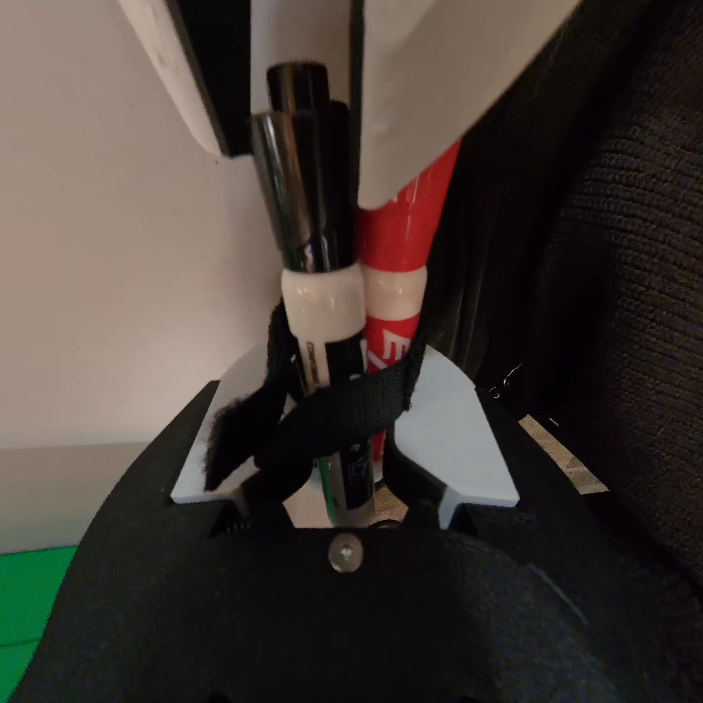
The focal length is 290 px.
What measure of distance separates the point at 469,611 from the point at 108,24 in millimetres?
172

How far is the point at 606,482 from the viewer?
19.1cm

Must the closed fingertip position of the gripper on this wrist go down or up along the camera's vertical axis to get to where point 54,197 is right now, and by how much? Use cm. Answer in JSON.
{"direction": "up", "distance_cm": 4.7}

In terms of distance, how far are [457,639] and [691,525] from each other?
0.699 feet

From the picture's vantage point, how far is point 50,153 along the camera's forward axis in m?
0.101

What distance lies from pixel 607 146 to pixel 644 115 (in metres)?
0.016

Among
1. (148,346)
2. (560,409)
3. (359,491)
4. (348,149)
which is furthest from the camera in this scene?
(560,409)

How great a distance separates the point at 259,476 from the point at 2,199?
13.6 centimetres

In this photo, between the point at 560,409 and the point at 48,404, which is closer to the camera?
the point at 48,404

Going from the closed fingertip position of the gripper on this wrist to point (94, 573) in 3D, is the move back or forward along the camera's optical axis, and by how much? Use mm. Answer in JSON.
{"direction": "back", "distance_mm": 94}

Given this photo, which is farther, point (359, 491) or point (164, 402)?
point (164, 402)

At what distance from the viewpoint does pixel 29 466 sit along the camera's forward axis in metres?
0.158

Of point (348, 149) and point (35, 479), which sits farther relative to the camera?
point (35, 479)

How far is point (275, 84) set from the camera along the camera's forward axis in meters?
0.047

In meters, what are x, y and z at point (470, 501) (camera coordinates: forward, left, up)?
(0.062, -0.025, -0.032)

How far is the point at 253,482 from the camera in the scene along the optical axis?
0.214 feet

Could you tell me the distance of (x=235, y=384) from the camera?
0.093 meters

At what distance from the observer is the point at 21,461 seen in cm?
15.6

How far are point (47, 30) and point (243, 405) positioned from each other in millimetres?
126

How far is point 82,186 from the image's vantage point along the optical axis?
0.107 m

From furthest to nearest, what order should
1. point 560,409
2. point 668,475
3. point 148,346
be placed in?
point 560,409 > point 668,475 > point 148,346

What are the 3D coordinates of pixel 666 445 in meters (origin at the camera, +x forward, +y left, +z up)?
(0.161, -0.172, -0.051)

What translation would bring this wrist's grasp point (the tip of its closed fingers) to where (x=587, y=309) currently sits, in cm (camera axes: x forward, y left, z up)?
(3.4, -14.4, 1.6)

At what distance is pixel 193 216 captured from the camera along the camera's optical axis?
0.119m

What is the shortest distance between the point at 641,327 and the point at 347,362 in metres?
0.180

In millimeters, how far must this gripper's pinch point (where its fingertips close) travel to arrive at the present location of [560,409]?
181

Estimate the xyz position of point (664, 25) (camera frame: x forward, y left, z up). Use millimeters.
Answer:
(138, -146, 152)
